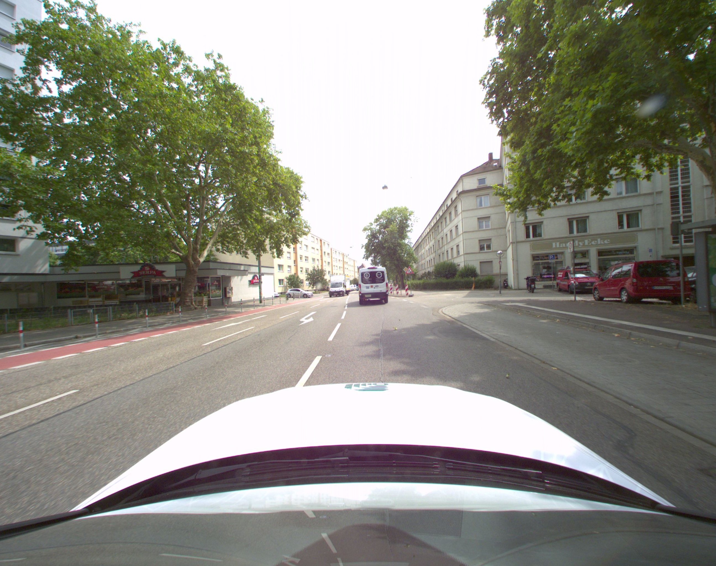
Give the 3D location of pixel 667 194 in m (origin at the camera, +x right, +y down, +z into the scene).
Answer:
(25.37, -7.18, 22.35)

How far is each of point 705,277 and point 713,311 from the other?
2.75 ft

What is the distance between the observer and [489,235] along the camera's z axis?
36.2m

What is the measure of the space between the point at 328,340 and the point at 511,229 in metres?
28.0

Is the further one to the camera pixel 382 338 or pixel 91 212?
pixel 91 212

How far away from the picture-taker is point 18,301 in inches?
852

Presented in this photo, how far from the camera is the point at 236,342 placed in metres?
7.37

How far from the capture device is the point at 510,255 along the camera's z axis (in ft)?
99.9

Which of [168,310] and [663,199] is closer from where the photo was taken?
[168,310]

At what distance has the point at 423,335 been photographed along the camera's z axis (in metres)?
7.51

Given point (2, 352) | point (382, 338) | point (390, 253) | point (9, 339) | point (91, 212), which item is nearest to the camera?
point (382, 338)

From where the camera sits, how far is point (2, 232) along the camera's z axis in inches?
830

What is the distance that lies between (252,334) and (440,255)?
5268 cm

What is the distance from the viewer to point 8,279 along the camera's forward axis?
65.9 feet

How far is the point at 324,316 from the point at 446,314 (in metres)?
5.45

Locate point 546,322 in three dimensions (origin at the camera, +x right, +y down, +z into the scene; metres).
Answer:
(5.98, 1.31, 8.72)

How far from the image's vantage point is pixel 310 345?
672 cm

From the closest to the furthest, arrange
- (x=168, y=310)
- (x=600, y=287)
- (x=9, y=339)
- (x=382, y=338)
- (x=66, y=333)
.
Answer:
(x=382, y=338) → (x=9, y=339) → (x=66, y=333) → (x=600, y=287) → (x=168, y=310)

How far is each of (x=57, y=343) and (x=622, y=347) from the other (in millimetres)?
17040

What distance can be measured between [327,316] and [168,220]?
11.3 m

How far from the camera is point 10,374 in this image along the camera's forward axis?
5437 millimetres

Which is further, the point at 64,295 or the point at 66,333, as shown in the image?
the point at 64,295

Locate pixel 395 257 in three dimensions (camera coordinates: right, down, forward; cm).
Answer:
(646, -468, 5238)
